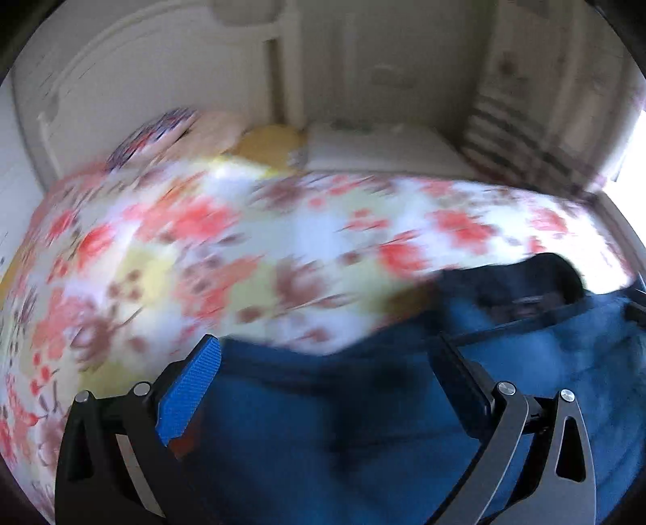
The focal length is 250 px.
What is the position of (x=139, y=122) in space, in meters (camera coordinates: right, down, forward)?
(-0.776, -0.609, 0.706)

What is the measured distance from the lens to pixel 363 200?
0.28m

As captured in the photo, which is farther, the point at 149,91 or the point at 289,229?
the point at 149,91

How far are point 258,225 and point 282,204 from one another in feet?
0.14

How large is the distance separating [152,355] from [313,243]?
0.584ft

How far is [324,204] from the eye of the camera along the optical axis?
0.894 ft

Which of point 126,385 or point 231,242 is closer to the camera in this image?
point 126,385

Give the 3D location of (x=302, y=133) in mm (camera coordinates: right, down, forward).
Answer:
(-71, -483, 815)

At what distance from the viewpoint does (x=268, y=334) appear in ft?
0.59

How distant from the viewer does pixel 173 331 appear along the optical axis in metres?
0.17

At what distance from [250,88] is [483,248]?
0.91 metres

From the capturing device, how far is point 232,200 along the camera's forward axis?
278mm

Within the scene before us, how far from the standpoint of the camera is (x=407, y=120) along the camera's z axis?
860 millimetres

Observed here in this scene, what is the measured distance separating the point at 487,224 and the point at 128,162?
0.82 meters

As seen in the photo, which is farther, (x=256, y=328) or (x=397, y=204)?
(x=397, y=204)

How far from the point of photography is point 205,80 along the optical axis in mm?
652

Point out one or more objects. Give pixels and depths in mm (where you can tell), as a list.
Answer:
- floral cover [201, 242]: 232 mm
- striped cushion [516, 133]
- white headboard [120, 81]
- yellow cushion [270, 145]: 715 mm
- large blue garment [363, 423]

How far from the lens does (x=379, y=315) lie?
0.609 ft
